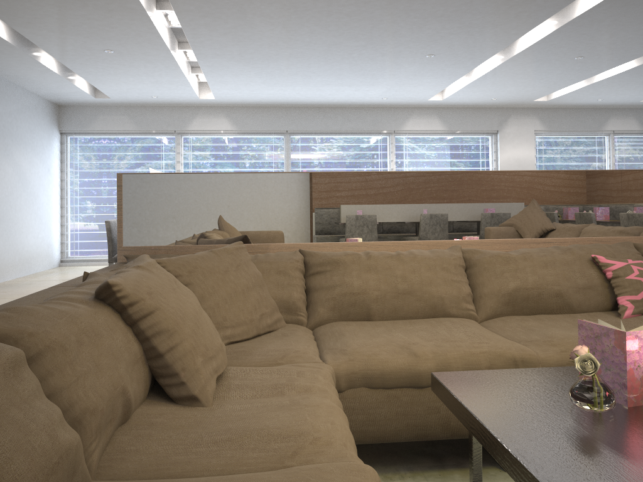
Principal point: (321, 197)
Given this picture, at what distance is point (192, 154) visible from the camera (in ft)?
29.5

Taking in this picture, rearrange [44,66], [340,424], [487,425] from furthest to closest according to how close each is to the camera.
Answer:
1. [44,66]
2. [340,424]
3. [487,425]

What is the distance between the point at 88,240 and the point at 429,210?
24.7 feet

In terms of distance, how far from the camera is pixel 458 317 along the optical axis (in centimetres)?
220

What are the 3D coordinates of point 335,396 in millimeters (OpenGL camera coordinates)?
(35, -499, -1391)

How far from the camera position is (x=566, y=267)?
2.27 m

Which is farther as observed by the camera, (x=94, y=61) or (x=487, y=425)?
(x=94, y=61)

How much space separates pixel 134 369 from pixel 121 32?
15.1 feet

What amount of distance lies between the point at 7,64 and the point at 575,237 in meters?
6.17

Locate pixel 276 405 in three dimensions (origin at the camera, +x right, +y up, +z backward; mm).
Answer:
(-101, -471, -1253)

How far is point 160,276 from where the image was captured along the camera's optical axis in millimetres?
1498

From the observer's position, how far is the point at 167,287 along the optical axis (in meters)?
1.45

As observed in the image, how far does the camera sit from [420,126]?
9.20 m

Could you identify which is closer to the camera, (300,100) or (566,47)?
(566,47)

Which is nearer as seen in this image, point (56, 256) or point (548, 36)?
point (548, 36)

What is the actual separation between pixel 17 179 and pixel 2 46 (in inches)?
87.7

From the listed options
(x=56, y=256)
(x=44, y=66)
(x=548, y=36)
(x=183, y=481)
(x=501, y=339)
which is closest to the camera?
(x=183, y=481)

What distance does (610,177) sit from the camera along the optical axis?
265 centimetres

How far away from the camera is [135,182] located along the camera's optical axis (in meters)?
2.44

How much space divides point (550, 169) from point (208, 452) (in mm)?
9555

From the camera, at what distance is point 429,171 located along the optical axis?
8.42 ft

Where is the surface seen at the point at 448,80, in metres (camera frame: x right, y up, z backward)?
(1.65, 1.53, -7.26)

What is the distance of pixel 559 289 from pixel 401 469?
96 centimetres
